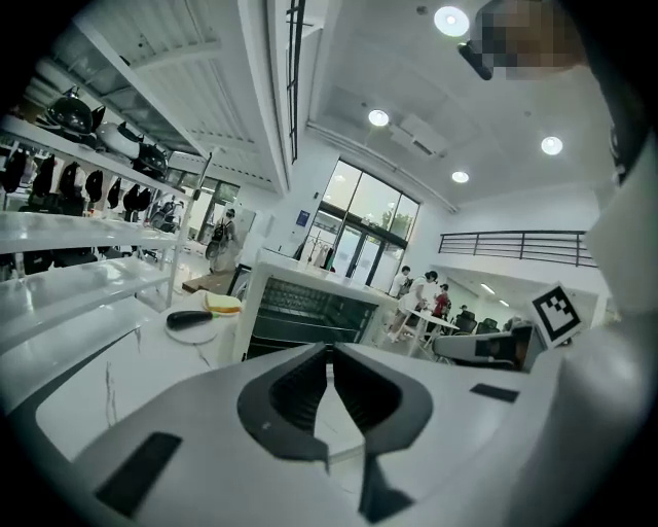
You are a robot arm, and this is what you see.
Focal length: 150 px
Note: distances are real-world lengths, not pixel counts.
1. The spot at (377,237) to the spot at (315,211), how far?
7.6 feet
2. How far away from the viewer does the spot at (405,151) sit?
12.9 feet
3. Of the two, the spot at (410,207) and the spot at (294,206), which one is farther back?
The spot at (410,207)
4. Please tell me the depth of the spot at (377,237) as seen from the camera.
17.1 feet
